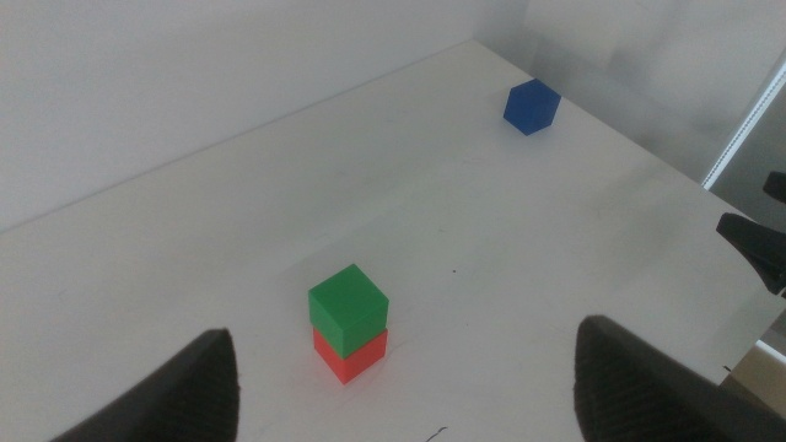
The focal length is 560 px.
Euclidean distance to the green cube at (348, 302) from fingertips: 14.0in
